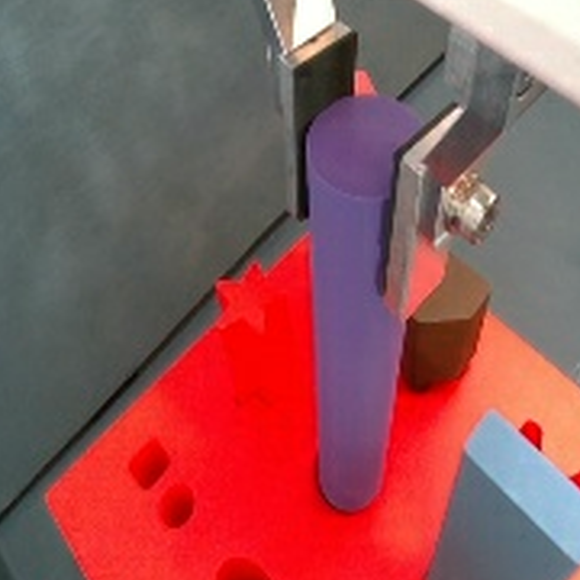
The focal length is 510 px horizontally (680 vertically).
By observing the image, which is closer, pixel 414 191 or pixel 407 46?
pixel 414 191

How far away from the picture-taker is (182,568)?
0.238 m

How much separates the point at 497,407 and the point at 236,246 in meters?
0.213

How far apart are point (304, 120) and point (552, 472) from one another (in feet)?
0.345

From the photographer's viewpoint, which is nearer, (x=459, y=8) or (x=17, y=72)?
(x=459, y=8)

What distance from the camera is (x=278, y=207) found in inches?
16.11

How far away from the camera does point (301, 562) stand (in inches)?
9.18

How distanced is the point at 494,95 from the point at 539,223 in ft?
1.051

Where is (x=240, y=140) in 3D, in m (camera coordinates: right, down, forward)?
(-0.037, -0.085, 0.397)

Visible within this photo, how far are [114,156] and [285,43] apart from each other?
0.805 ft

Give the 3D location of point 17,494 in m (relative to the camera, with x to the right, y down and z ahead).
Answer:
(-0.168, 0.095, 0.317)

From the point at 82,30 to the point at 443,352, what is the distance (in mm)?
278

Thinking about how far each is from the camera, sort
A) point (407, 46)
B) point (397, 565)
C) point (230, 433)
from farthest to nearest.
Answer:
1. point (407, 46)
2. point (230, 433)
3. point (397, 565)

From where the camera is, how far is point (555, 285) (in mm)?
357

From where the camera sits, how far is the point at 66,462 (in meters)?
0.330

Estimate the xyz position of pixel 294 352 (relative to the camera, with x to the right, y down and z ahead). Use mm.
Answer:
(3, 27, 286)

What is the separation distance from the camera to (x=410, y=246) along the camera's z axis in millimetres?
128

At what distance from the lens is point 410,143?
12.0 centimetres

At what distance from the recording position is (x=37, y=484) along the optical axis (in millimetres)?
325

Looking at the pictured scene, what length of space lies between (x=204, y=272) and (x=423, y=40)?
0.280m

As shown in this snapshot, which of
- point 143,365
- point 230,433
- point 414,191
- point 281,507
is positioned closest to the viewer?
point 414,191

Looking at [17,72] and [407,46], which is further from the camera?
[407,46]

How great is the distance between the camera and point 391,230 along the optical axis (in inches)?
5.46
